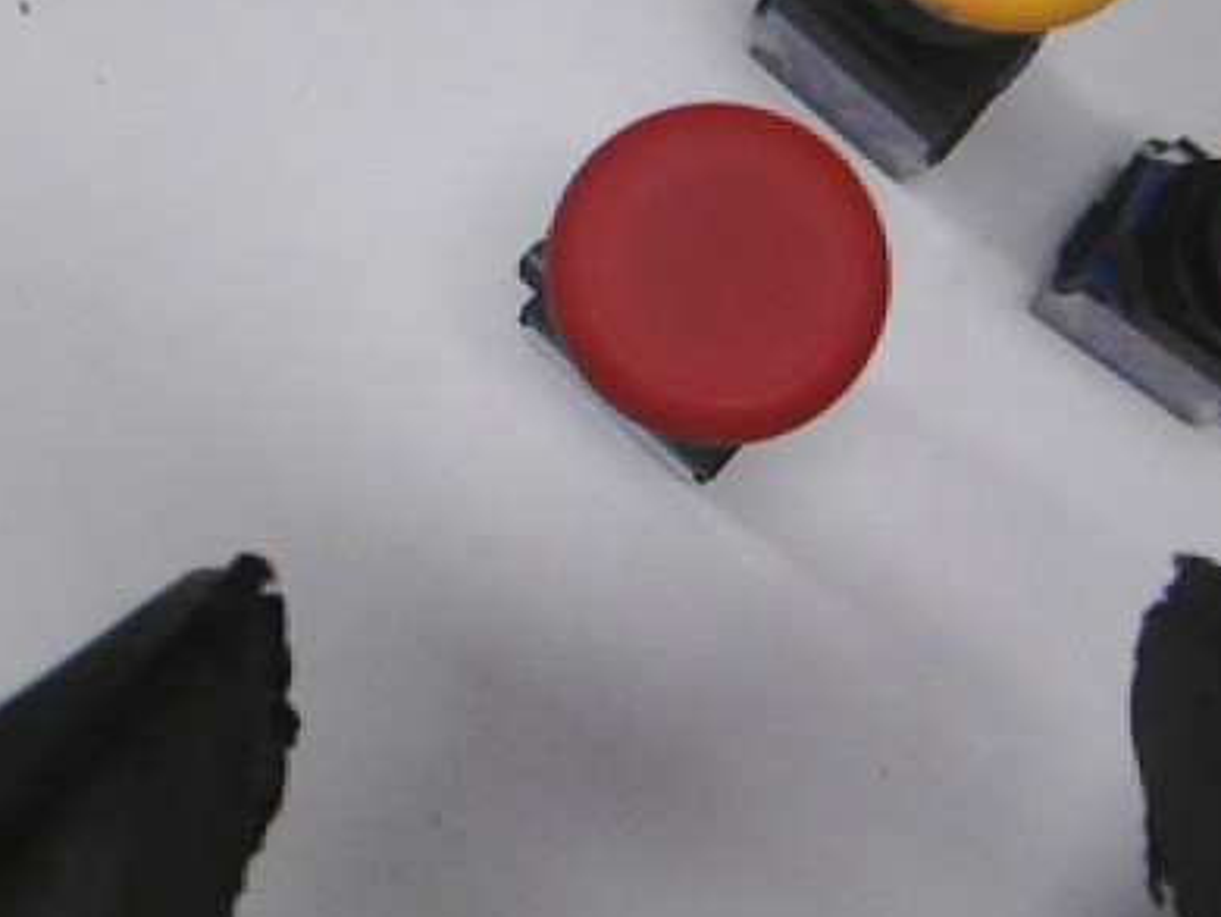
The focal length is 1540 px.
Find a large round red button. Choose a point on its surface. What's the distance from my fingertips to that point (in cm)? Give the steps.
Where the fingertips would meet: at (713, 760), depth: about 11.6 cm
Large round red button: at (712, 258), depth: about 16.8 cm
Ahead = object depth - fingertip depth = 16.8 - 11.6 = 5.2 cm
Right of the fingertips: about 0.0 cm
Down from the fingertips: about -4.0 cm
Straight-line distance = sqrt(ahead^2 + right^2 + down^2) = sqrt(5.2^2 + 0.0^2 + (-4.0)^2) = 6.6 cm
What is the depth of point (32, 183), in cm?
23.3
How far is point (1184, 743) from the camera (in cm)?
11.0
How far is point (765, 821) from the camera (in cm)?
23.5
